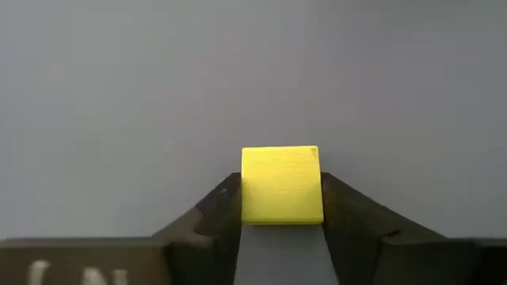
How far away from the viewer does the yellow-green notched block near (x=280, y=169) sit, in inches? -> The camera is separated from the yellow-green notched block near (x=280, y=169) by 3.8 inches.
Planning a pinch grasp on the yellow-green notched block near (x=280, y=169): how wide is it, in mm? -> The yellow-green notched block near (x=280, y=169) has a width of 29 millimeters.
